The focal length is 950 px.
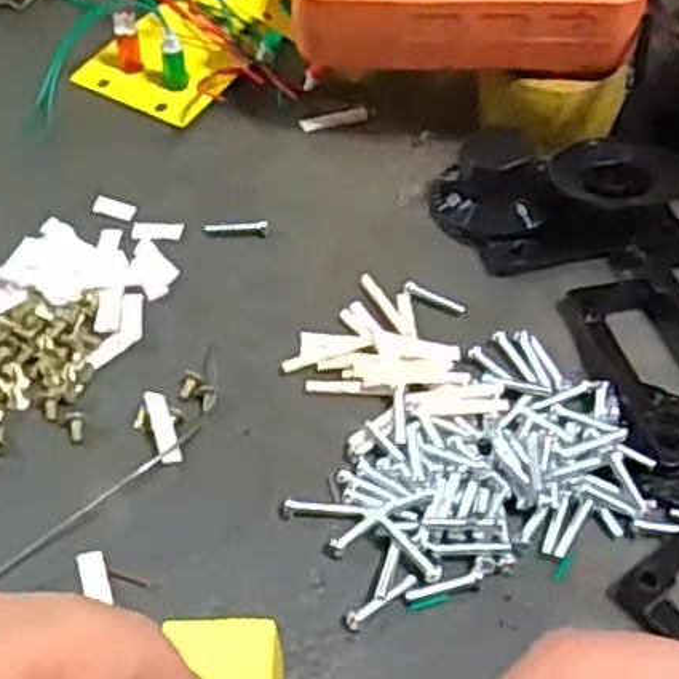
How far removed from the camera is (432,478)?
0.281 meters

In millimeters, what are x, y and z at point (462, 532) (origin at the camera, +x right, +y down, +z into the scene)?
(35, 56, 273)

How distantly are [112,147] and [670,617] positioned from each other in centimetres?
26.7

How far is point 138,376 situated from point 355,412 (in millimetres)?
72

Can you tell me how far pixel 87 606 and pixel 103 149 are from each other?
0.868ft

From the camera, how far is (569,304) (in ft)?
1.095

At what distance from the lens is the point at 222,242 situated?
352mm

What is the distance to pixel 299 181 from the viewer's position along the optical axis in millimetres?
375

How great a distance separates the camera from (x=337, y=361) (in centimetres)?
31.4

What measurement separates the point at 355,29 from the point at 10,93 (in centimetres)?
15.4

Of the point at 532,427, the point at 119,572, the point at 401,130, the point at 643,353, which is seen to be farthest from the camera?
the point at 401,130

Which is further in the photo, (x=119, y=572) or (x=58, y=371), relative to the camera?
(x=58, y=371)

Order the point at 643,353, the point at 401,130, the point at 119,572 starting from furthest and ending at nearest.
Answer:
the point at 401,130
the point at 643,353
the point at 119,572

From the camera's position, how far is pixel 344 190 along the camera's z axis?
0.372 meters

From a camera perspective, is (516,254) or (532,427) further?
(516,254)

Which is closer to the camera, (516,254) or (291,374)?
(291,374)

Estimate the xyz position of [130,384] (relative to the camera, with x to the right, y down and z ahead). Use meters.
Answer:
(-0.067, 0.014, 0.307)

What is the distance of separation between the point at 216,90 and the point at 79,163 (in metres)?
0.070

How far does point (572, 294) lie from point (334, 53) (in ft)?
0.412

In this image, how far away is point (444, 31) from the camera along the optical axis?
34.8cm

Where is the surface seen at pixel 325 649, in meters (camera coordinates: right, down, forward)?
(-0.004, 0.083, 0.254)

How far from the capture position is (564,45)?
348 mm

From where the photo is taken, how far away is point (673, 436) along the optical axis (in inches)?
11.47
